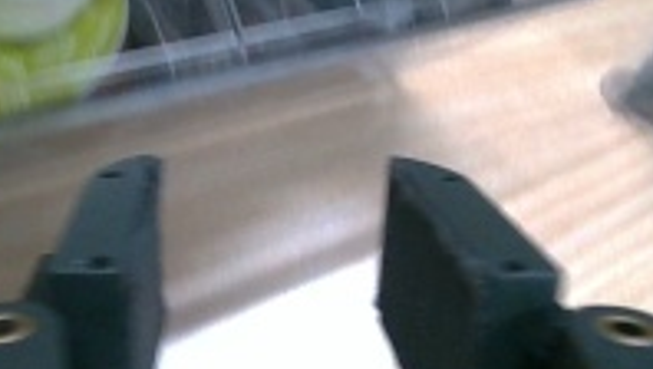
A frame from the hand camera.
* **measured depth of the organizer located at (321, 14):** 19.8cm
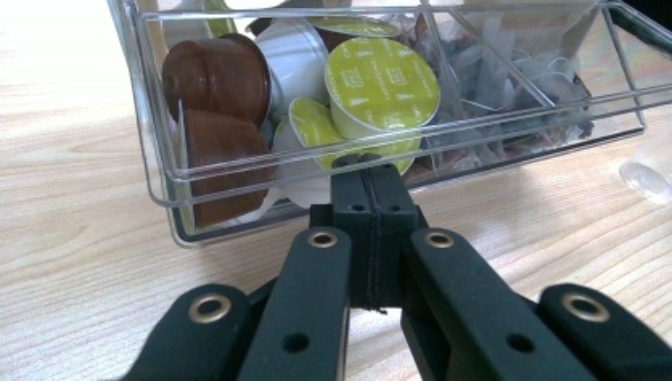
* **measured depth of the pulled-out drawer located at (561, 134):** 19.3cm
